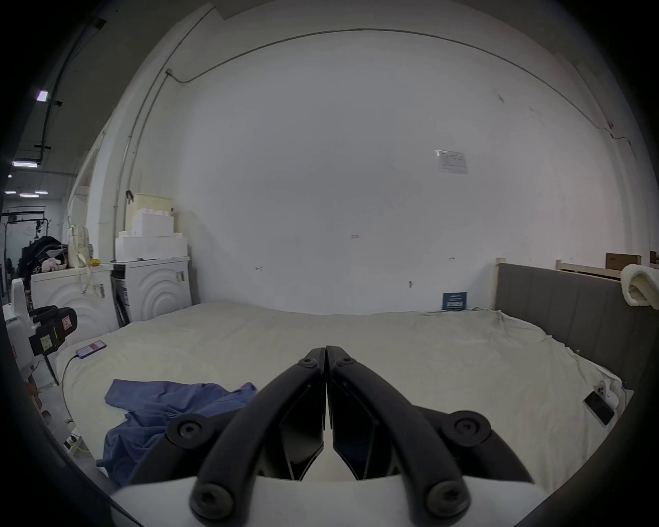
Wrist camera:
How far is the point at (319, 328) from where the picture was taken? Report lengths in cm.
Approximately 92.6 centimetres.
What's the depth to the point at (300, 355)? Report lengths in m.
Approximately 0.651 metres.
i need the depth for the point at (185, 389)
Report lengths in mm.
Approximately 359 millimetres.
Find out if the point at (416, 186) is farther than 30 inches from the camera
Yes.
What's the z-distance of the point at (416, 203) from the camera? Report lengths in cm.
Approximately 107.6 centimetres.
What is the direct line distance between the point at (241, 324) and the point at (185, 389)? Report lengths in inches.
Approximately 21.9 inches.
